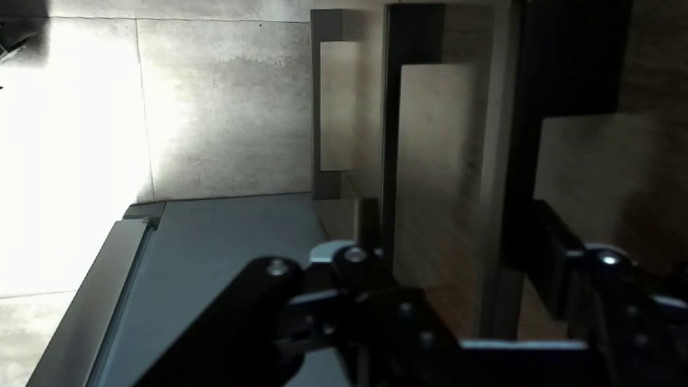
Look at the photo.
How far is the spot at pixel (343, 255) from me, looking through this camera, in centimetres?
Approximately 12.6 cm
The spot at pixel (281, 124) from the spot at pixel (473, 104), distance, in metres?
Approximately 0.656 m
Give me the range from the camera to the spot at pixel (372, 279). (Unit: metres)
Approximately 0.114 m
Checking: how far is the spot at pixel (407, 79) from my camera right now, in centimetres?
Approximately 30.6 cm
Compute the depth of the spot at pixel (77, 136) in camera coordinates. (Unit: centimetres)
Approximately 82.0 cm
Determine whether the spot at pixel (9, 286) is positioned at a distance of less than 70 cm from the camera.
No
